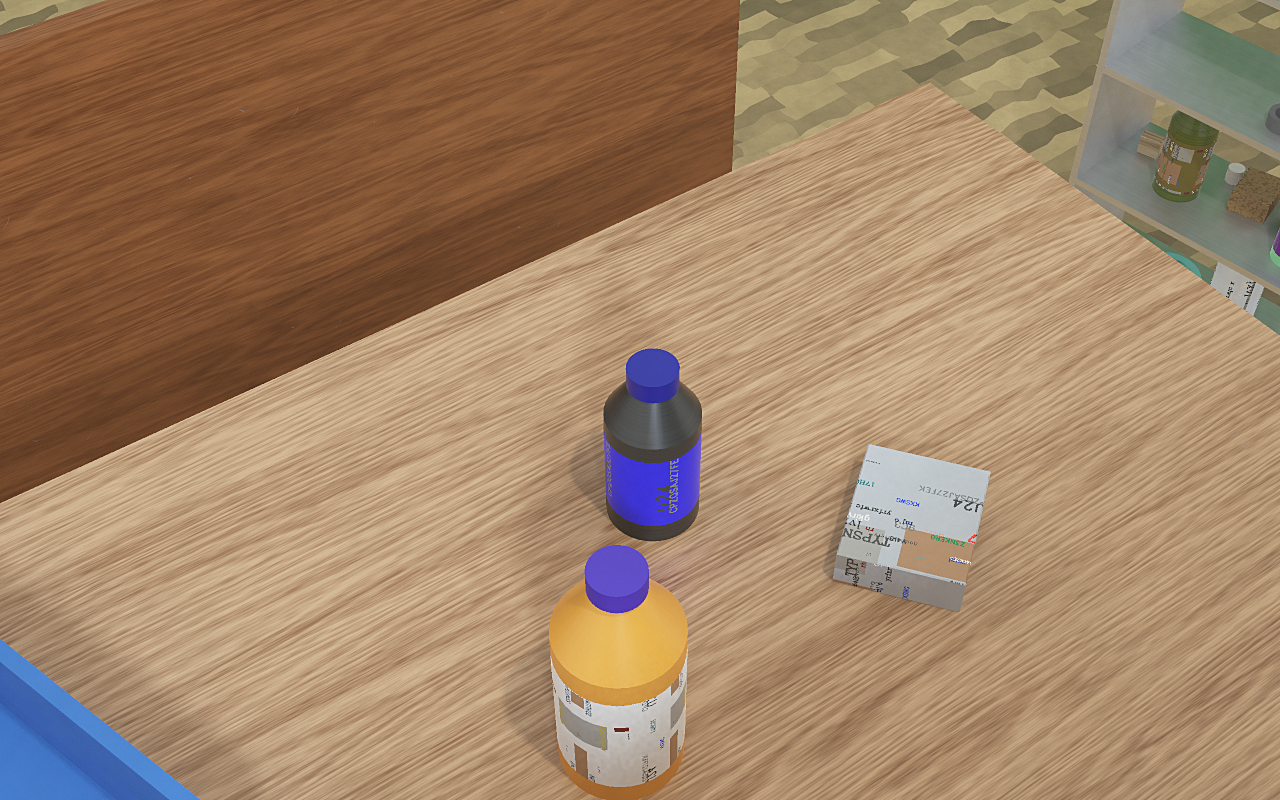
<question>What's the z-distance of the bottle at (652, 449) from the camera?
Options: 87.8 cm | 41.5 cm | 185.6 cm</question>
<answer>87.8 cm</answer>
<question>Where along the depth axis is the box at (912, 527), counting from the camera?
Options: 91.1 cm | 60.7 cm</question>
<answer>91.1 cm</answer>
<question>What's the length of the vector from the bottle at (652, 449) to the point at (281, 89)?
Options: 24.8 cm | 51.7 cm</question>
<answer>51.7 cm</answer>
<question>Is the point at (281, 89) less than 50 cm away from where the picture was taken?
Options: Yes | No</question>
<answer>No</answer>
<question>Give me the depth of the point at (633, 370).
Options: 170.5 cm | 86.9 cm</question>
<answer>86.9 cm</answer>
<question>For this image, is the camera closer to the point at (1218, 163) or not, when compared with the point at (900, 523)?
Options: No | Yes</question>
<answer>No</answer>
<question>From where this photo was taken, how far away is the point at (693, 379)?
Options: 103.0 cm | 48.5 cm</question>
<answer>103.0 cm</answer>
